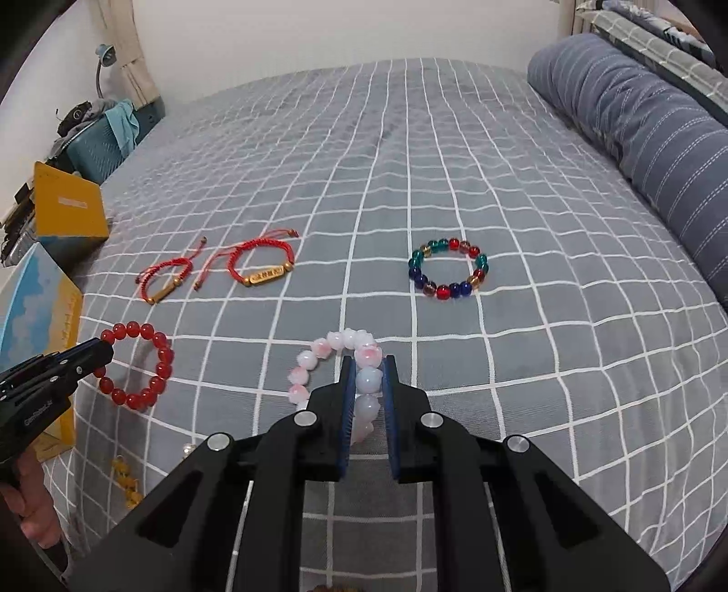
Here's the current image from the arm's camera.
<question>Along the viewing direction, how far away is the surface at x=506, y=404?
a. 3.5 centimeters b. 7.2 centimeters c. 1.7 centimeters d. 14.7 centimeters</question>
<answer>d. 14.7 centimeters</answer>
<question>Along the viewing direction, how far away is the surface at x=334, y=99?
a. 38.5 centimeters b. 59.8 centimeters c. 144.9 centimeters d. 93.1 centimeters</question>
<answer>b. 59.8 centimeters</answer>
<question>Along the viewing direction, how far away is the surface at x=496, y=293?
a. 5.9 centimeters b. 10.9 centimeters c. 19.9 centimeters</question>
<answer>c. 19.9 centimeters</answer>
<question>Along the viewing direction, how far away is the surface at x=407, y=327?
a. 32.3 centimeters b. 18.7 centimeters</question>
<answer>b. 18.7 centimeters</answer>
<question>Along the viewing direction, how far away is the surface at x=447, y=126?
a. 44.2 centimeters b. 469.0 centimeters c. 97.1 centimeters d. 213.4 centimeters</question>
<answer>a. 44.2 centimeters</answer>
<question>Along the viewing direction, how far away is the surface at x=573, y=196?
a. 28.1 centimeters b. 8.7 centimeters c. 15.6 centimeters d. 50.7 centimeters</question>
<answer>a. 28.1 centimeters</answer>
